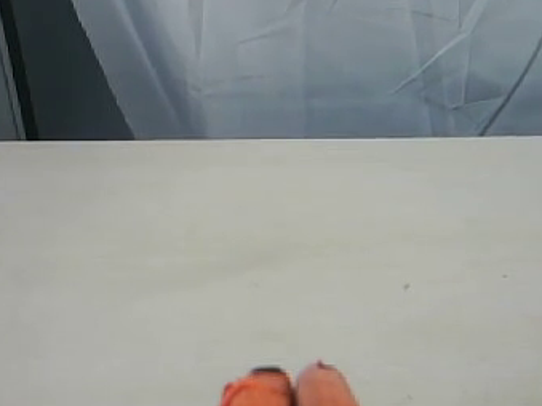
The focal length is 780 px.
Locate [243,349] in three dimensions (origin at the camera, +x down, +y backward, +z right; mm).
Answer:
(80, -430, -15)

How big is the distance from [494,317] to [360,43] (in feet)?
1.178

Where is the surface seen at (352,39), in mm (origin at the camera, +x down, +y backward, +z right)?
(-152, -733, 76)

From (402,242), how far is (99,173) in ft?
0.827

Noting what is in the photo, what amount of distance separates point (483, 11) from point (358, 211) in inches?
10.63

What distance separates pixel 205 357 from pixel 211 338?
0.053 feet

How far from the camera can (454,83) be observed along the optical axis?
0.751 meters

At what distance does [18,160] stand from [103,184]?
91 mm

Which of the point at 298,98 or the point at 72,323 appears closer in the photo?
the point at 72,323

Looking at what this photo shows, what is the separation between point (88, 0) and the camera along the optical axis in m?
0.770

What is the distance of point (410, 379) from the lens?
1.332ft

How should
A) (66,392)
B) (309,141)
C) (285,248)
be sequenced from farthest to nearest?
(309,141) > (285,248) > (66,392)

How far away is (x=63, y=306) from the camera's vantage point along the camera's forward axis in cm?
47.1

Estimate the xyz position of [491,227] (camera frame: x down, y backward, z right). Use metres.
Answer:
(0.017, -0.539, 0.152)

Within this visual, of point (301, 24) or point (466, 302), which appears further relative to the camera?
point (301, 24)

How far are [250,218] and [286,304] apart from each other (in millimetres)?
109

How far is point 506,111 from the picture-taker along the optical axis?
76.2cm

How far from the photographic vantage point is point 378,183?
604mm

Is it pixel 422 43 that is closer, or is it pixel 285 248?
pixel 285 248

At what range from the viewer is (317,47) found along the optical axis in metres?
0.737

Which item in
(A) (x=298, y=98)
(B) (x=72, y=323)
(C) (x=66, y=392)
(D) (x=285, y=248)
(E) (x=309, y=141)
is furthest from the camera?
(A) (x=298, y=98)

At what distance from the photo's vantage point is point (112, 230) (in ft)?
1.803

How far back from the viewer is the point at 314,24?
728 millimetres
